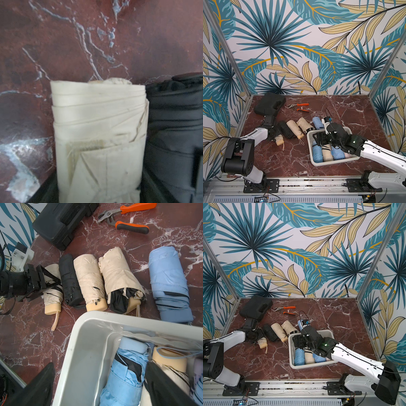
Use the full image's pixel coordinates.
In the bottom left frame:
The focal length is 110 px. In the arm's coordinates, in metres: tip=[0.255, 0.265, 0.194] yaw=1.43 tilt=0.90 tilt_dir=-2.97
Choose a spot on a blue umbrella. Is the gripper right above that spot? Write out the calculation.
Blue umbrella: at (169, 284)
Where the gripper would land: (127, 359)
Offset right in the picture ≈ 0.094 m
Offset up in the picture ≈ 0.130 m
Picture right, in the arm's axes = (cos(yaw), sin(yaw)) = (cos(1.43), sin(1.43)) = (0.140, 0.990)
Picture up, in the arm's axes = (-sin(yaw), cos(yaw)) = (-0.990, 0.140)
Move = offset right · picture right + offset up · picture up = 0.094 · (0.140, 0.990) + 0.130 · (-0.990, 0.140) = (-0.116, 0.111) m
Target = tip + move = (0.255, 0.265) + (-0.116, 0.111) = (0.139, 0.376) m
Length of the move = √((-0.116)² + 0.111²) = 0.161 m
Lined up (within 0.02 m)? 0.161 ≥ 0.02, so no
